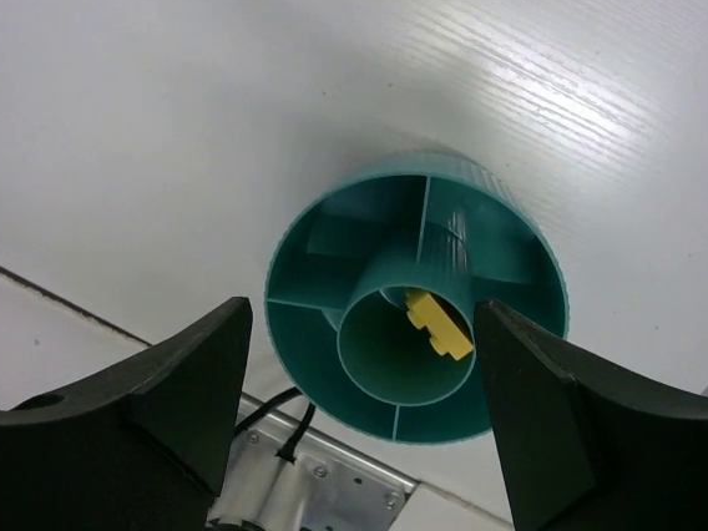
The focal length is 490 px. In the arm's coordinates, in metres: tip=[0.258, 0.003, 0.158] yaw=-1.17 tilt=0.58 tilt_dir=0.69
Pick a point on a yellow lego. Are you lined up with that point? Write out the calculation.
Yellow lego: at (426, 313)
Spot straight below the gripper: (410, 198)
Gap right in the image ≈ 0.018 m
Gap up in the image ≈ -0.027 m
Image right, in the arm's axes = (cos(yaw), sin(yaw)) = (cos(-1.17), sin(-1.17)) = (0.390, -0.921)
Image up, in the arm's axes = (-sin(yaw), cos(yaw)) = (0.921, 0.390)
Move = gap right × image right + gap up × image up = 0.018 × (0.390, -0.921) + (-0.027) × (0.921, 0.390) = (-0.018, -0.027) m
Target = tip + move = (0.258, 0.003) + (-0.018, -0.027) = (0.240, -0.024) m
Length of the move = √((-0.018)² + (-0.027)²) = 0.032 m
Lined up (within 0.02 m)? 0.032 ≥ 0.02, so no
